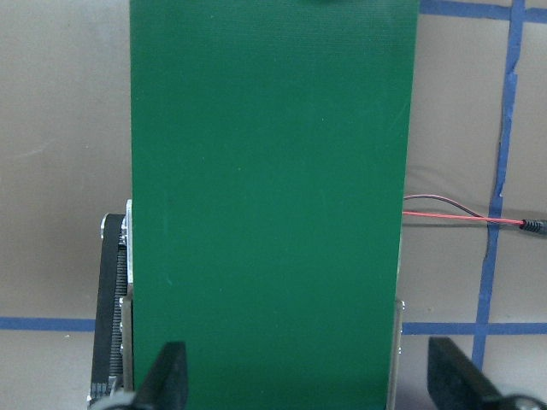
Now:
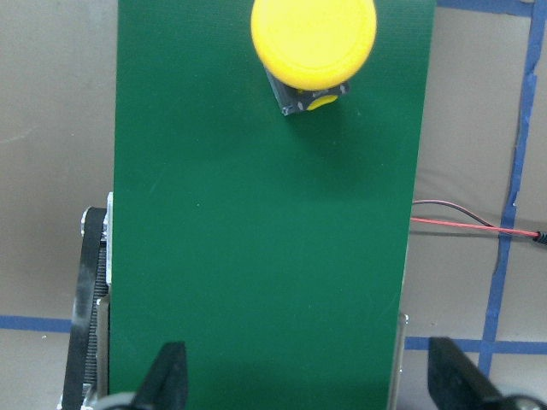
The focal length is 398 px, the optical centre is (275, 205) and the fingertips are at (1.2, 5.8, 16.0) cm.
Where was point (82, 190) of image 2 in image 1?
[98, 198]
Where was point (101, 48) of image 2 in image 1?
[110, 65]
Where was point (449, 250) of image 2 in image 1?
[441, 240]
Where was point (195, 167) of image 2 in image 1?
[207, 171]
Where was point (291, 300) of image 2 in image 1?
[296, 294]
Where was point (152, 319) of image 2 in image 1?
[172, 314]
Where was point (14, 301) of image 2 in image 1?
[38, 304]
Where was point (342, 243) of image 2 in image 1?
[340, 237]
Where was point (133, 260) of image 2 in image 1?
[152, 261]
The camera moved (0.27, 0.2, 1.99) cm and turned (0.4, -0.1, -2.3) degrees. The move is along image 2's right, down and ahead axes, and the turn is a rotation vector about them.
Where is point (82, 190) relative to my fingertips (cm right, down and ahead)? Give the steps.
Match in image 1: (98, 198)
Lens distortion: small
With the camera's turn undone = (98, 198) rotated by (-0.4, 0.1, 2.3) degrees = (99, 194)
Disparity in x = 99 - 82 = 17 px
Pixels from centre = 99 - 275 = -176 px
Depth = (focal length * move right - pixels from centre * move ahead) / disparity = (398 * 0.27 - (-176) * 1.99) / 17 = (107.46 - (-350.24)) / 17 = 457.7 / 17 = 26.9 cm
Right of the camera = (x - centre x) * depth / focal length = (82 - 275) * 26.9 / 398 = -13.0 cm
Down from the camera = (y - centre y) * depth / focal length = (190 - 205) * 26.9 / 398 = -1.0 cm
Offset = (right, down, depth) - fingertips = (-13.0, -1.0, 26.9) - (1.2, 5.8, 16.0) = (-14.2, -6.8, 10.9) cm
If I closed now, would that point be between the fingertips? no
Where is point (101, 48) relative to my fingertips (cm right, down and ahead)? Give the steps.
Match in image 1: (110, 65)
Lens distortion: small
With the camera's turn undone = (110, 65) rotated by (-0.4, 0.1, 2.3) degrees = (117, 62)
Disparity in x = 117 - 101 = 16 px
Pixels from centre = 117 - 275 = -158 px
Depth = (focal length * move right - pixels from centre * move ahead) / disparity = (398 * 0.27 - (-158) * 1.99) / 16 = (107.46 - (-314.42)) / 16 = 421.88 / 16 = 26.4 cm
Right of the camera = (x - centre x) * depth / focal length = (101 - 275) * 26.4 / 398 = -11.5 cm
Down from the camera = (y - centre y) * depth / focal length = (48 - 205) * 26.4 / 398 = -10.4 cm
Offset = (right, down, depth) - fingertips = (-11.5, -10.4, 26.4) - (1.2, 5.8, 16.0) = (-12.7, -16.2, 10.4) cm
If I closed now, would that point be between the fingertips? no
